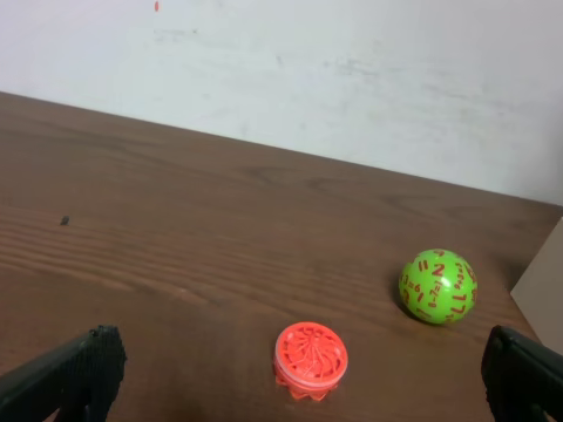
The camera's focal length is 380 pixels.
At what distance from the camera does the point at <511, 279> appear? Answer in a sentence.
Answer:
From where the picture was taken, the point at <511, 279> is about 42.6 centimetres away.
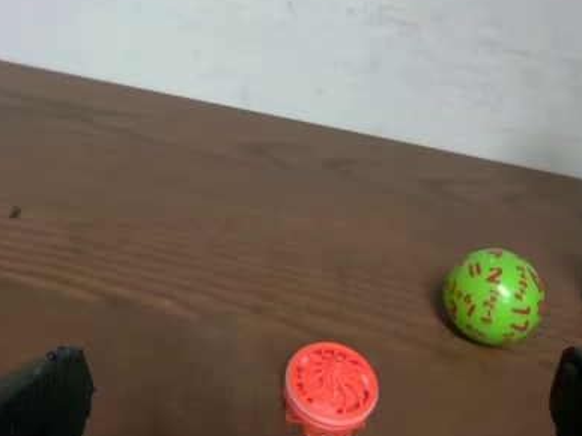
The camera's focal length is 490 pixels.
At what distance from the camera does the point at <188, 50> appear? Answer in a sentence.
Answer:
From where the picture was taken, the point at <188, 50> is about 55.1 centimetres away.
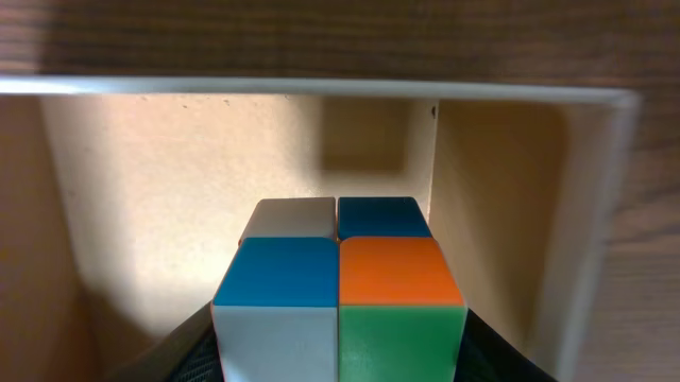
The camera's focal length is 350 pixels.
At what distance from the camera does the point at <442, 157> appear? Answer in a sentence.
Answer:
From where the picture was taken, the point at <442, 157> is about 16.4 centimetres away.
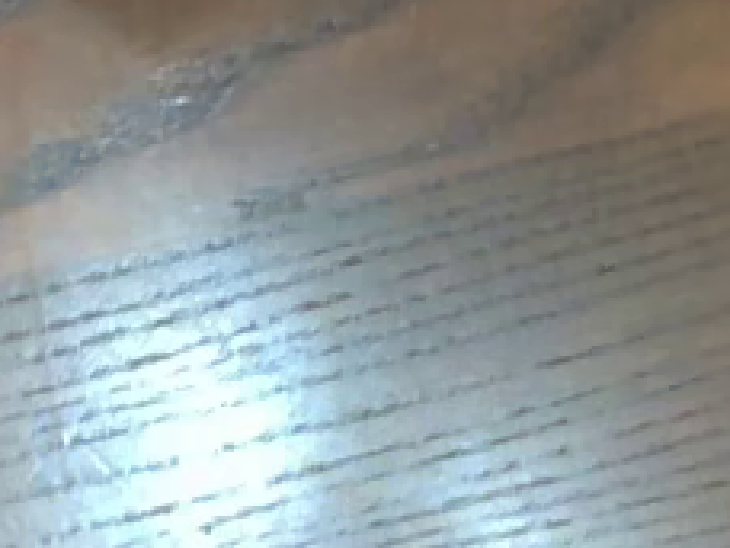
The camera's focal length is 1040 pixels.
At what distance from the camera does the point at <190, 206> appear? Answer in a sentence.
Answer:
From where the picture was taken, the point at <190, 206> is about 14.7 centimetres away.
